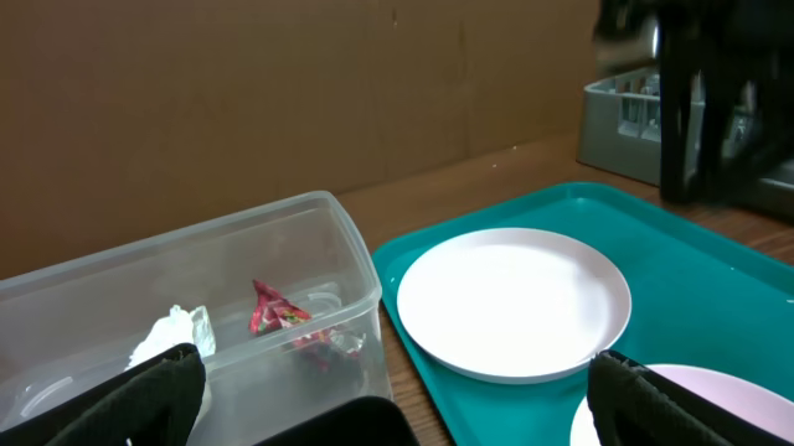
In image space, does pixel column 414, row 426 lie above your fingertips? No.
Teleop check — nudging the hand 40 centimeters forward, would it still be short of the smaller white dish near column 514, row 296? No.
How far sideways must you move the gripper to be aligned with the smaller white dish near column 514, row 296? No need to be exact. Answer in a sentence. To be in line with the smaller white dish near column 514, row 296, the fingertips should slide 10 centimeters to the right.
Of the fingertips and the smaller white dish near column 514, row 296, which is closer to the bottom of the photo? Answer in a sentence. The fingertips are closer to the bottom edge than the smaller white dish near column 514, row 296.
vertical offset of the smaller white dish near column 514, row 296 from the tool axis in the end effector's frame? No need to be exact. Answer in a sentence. The up/down offset of the smaller white dish near column 514, row 296 from the tool axis, in gripper coordinates, is 14 centimeters down.
